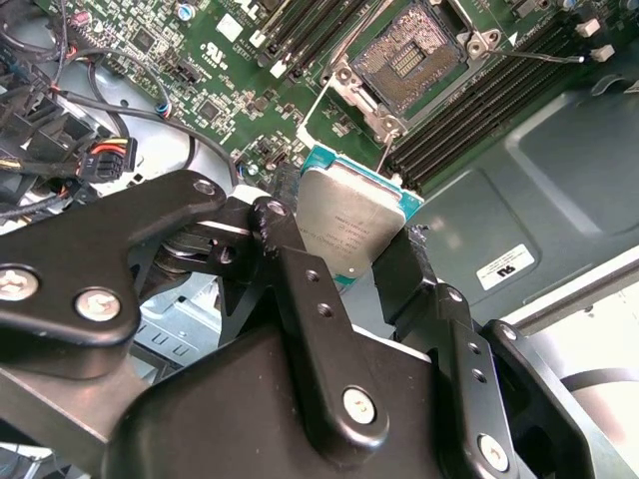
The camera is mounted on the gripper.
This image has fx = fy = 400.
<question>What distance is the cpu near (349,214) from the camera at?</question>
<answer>141 millimeters</answer>
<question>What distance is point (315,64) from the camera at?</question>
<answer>261 millimeters</answer>
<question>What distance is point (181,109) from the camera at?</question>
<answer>282 millimeters</answer>
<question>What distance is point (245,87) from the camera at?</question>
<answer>272 millimeters</answer>
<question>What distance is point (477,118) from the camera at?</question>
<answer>278 millimeters</answer>
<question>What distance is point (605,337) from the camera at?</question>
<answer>359 millimeters</answer>
